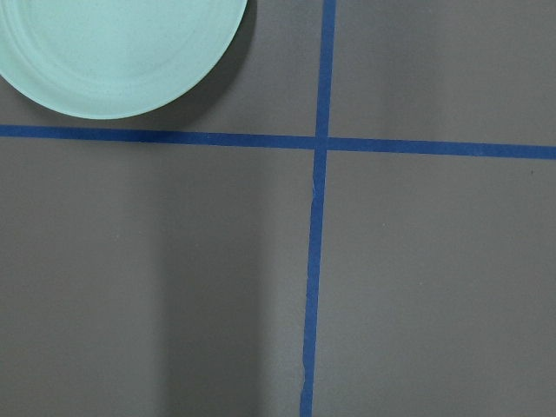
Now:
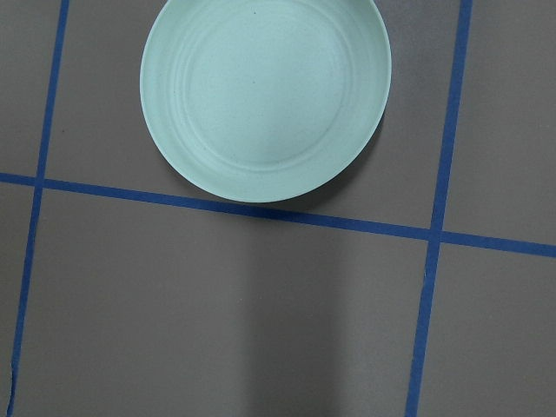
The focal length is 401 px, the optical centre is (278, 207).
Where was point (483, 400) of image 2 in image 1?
[382, 313]
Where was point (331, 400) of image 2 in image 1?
[227, 333]
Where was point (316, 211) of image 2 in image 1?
[192, 129]
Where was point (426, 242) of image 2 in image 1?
[312, 152]
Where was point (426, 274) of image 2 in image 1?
[315, 186]
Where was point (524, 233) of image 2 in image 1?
[412, 131]
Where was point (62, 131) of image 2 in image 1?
out of view
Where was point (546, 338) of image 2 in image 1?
[440, 240]
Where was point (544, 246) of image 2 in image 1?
[433, 143]
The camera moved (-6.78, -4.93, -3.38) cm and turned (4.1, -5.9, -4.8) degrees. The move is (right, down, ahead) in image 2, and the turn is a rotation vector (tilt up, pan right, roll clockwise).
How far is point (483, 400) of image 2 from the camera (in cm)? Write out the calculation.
Match in image 1: (382, 313)
Lens distortion: small
With the camera's turn undone = (382, 313) rotated by (-4.1, 5.9, 4.8) degrees = (419, 359)
Shift in x = 419 - 483 = -64 px
Pixels from centre = 419 - 278 = 141 px
Depth = (focal length × move right - pixels from centre × move ahead) / shift = (401 × (-6.78) - 141 × (-3.38)) / (-64) = (-2718.78 - (-476.58)) / (-64) = -2242.2 / (-64) = 35.0 cm
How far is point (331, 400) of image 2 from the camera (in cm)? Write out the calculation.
Match in image 1: (227, 333)
Lens distortion: small
With the camera's turn undone = (227, 333) rotated by (-4.1, 5.9, 4.8) degrees = (256, 361)
Shift in x = 256 - 331 = -75 px
Pixels from centre = 256 - 278 = -22 px
Depth = (focal length × move right - pixels from centre × move ahead) / shift = (401 × (-6.78) - (-22) × (-3.38)) / (-75) = (-2718.78 - 74.36) / (-75) = -2793.14 / (-75) = 37.2 cm
